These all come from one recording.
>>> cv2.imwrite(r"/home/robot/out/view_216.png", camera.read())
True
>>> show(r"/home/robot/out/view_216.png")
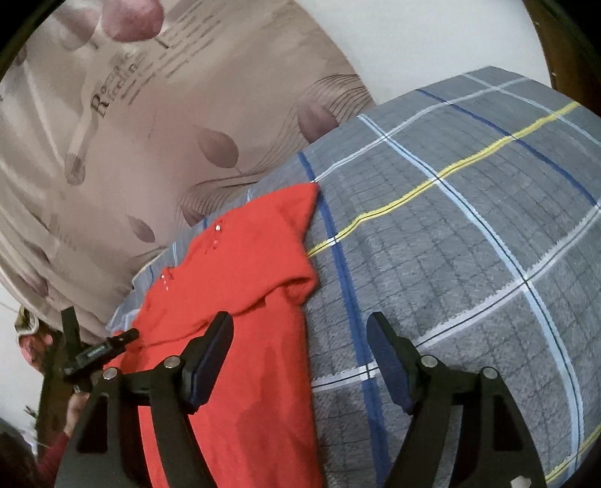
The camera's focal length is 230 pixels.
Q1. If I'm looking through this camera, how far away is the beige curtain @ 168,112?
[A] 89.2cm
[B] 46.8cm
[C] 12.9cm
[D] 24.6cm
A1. D

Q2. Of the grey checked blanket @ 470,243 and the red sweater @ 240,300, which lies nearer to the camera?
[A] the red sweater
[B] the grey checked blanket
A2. B

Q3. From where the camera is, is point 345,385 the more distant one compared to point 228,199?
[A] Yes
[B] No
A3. B

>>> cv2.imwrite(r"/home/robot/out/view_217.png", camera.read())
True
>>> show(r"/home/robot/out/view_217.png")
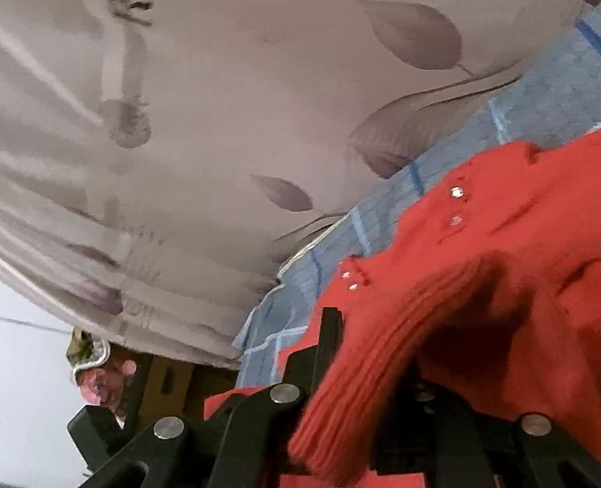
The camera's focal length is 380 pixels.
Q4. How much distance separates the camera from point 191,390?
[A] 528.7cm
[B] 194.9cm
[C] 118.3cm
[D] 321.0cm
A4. C

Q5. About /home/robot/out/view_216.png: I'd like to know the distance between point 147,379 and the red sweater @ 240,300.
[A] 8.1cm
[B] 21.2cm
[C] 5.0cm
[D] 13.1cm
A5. D

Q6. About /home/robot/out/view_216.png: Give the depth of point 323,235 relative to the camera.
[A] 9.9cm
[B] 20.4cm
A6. B

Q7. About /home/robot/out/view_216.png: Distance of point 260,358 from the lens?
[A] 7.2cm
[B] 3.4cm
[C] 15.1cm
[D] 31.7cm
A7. C

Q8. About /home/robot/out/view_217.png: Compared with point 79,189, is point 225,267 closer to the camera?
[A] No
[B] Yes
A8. A

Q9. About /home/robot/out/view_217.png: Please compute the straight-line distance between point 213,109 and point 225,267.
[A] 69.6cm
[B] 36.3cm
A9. B

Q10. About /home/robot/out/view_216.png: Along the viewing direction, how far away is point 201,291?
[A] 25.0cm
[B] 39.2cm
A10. A

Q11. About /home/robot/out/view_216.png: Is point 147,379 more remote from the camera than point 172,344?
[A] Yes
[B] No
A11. B

